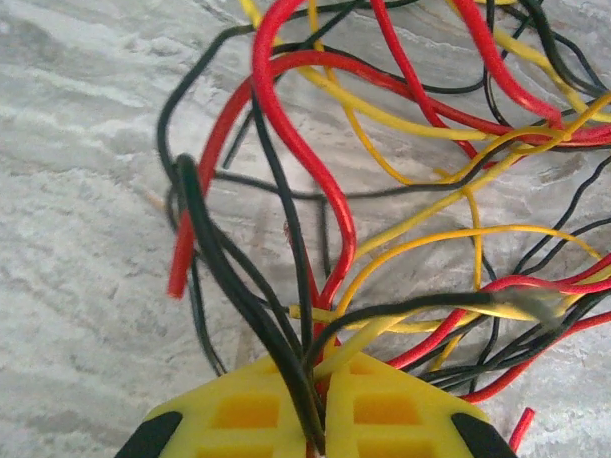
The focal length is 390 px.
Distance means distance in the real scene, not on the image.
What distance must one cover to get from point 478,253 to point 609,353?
0.07 metres

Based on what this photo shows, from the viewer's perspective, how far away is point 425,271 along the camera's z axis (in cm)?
12.4

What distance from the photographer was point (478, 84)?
0.435 ft

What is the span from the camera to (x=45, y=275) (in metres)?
0.09

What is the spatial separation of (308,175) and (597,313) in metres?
0.12

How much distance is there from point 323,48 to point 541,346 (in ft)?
0.39

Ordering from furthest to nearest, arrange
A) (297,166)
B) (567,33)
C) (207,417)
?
(567,33) > (297,166) > (207,417)

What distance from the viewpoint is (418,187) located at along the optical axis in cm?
12.4

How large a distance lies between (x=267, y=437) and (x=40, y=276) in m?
0.07

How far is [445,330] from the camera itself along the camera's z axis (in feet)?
0.38

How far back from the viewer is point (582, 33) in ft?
0.49

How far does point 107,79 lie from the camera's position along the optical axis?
98 mm

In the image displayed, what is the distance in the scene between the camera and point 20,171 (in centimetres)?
9.2

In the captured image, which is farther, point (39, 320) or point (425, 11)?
point (425, 11)

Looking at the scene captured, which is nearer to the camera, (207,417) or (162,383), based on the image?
(207,417)

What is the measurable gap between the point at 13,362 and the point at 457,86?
148 mm

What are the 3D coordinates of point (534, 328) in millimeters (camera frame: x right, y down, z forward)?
(80, 35, 135)

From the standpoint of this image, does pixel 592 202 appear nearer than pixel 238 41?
No

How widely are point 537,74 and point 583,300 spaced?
0.08 meters

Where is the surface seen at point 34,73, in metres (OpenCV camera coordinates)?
(-0.065, -0.037, 0.093)

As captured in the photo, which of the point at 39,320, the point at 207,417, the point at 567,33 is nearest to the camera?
the point at 207,417

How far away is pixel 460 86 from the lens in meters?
0.13

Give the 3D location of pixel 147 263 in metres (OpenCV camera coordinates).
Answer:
(-0.040, 0.009, 0.100)
